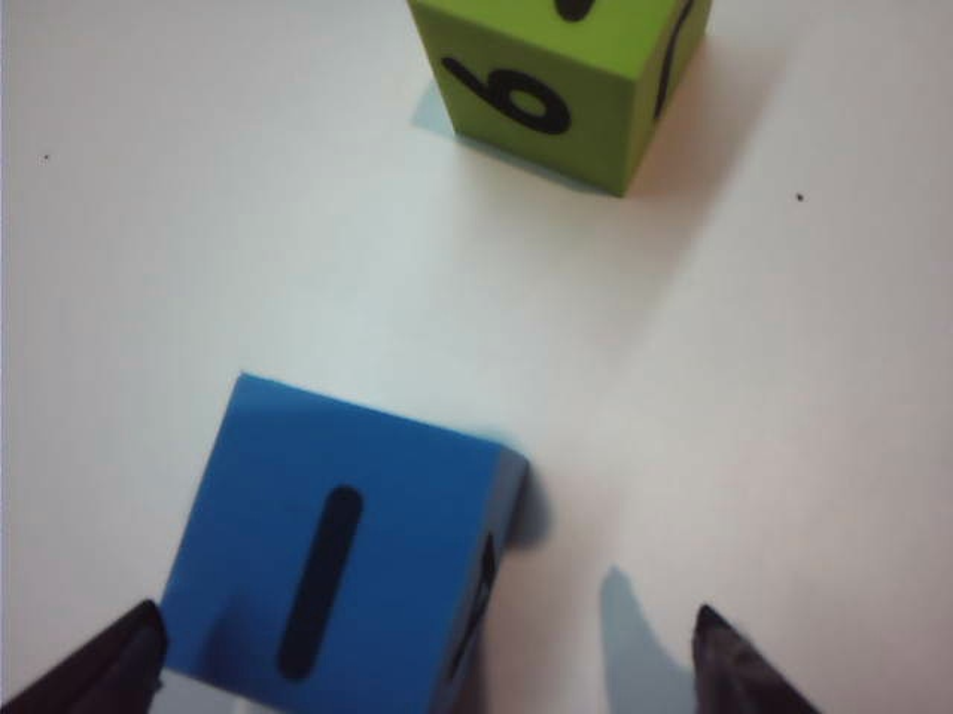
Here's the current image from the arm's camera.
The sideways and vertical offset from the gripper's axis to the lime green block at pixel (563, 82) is 0.023m to the right and 0.062m up.
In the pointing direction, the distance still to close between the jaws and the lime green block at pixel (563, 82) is 0.079m.
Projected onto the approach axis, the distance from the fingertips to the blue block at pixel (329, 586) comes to 0.014m.
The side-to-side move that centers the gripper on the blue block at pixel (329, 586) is 0.017m to the left.
